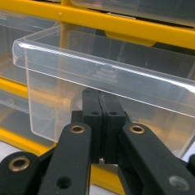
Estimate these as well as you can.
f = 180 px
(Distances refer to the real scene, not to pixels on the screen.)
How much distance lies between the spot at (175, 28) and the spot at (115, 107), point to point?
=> 8.1cm
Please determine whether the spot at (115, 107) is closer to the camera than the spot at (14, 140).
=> yes
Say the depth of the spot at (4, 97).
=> 21.6cm
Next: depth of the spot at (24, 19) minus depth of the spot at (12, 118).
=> -8.8cm
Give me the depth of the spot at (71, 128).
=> 7.5cm
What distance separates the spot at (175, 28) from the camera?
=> 13.0cm
